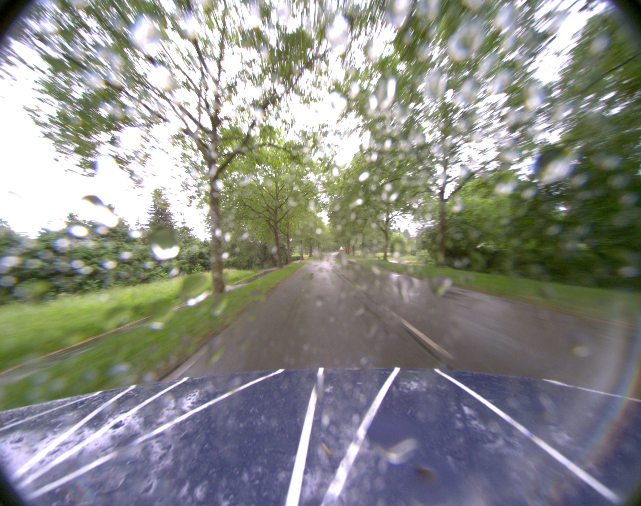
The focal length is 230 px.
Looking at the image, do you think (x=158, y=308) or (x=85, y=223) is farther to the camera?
(x=85, y=223)

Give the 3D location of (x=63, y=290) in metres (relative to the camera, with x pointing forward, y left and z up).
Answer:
(17.13, 19.68, -2.63)

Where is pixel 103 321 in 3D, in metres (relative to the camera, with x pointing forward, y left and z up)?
(10.67, 10.37, -3.10)

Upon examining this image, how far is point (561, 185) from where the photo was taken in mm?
13761

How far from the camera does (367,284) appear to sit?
11.2m

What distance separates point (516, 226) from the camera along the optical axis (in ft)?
53.7

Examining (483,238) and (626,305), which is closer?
(626,305)

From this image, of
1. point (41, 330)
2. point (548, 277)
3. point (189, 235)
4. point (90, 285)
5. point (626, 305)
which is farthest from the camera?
point (189, 235)

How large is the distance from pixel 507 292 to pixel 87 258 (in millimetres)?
28852

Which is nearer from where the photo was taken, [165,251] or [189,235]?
[165,251]

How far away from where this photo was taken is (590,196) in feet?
41.7

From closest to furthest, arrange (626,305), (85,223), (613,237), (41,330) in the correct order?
1. (626,305)
2. (41,330)
3. (613,237)
4. (85,223)

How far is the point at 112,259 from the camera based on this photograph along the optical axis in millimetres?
21573

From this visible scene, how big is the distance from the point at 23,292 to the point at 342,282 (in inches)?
824

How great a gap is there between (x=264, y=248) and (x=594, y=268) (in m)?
44.1

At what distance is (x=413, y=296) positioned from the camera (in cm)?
793

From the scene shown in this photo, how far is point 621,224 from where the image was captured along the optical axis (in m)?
10.1

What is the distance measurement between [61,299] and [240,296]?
1660cm

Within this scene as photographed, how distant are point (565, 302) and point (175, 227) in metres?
42.9

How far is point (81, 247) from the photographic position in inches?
760

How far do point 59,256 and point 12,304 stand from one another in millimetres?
4350

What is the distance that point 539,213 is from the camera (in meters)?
14.6

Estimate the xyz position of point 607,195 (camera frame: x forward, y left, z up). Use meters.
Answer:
(13.40, -17.00, 3.55)
